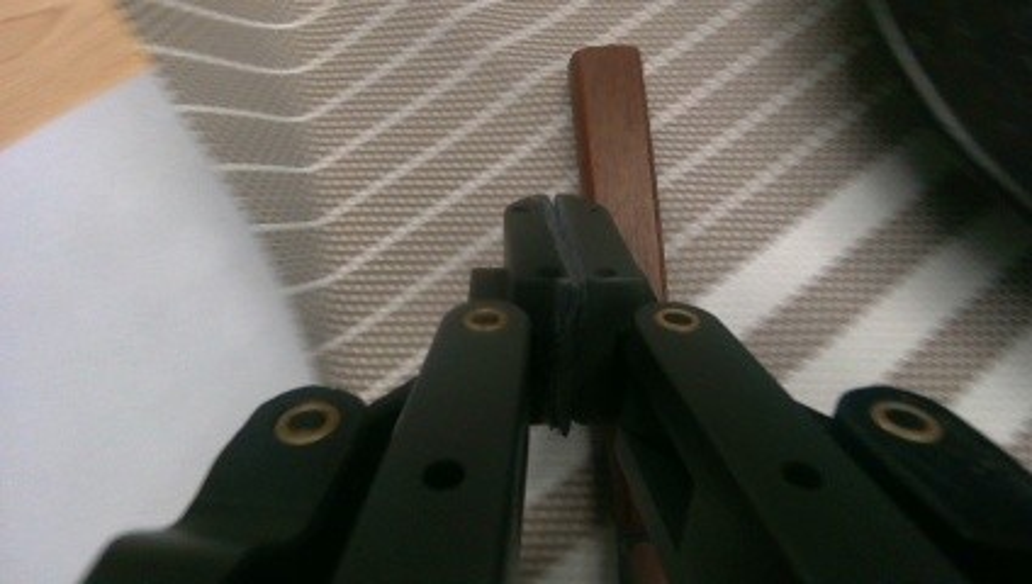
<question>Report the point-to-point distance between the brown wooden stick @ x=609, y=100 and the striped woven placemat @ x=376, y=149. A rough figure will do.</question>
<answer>2 inches.</answer>
